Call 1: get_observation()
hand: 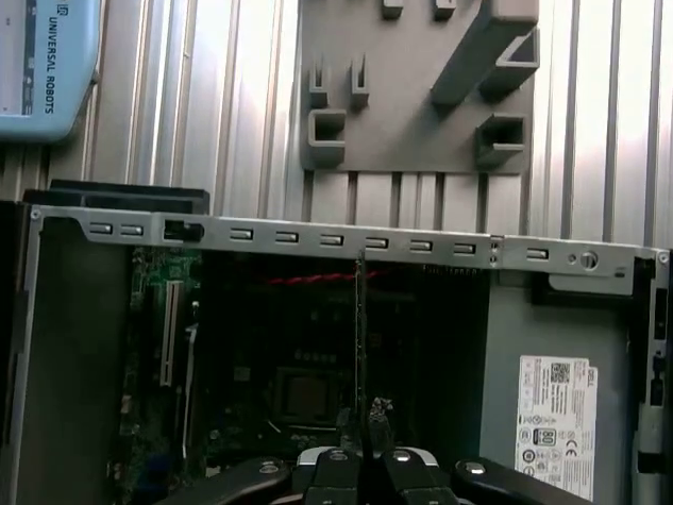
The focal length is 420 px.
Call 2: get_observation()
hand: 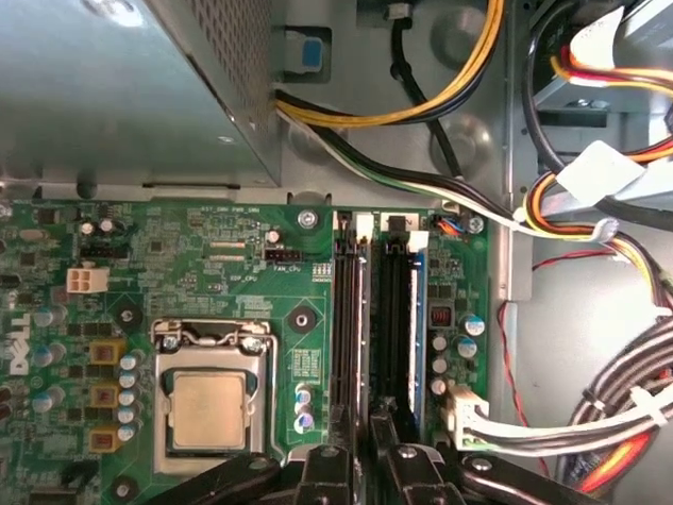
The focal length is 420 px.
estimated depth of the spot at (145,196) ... 7 inches
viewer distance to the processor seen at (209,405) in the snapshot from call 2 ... 7 inches
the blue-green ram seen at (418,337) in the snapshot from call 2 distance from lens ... 6 inches
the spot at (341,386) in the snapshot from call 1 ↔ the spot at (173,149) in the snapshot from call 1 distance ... 10 inches
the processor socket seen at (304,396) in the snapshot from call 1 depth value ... 14 inches
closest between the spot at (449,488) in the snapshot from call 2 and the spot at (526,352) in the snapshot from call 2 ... the spot at (449,488) in the snapshot from call 2
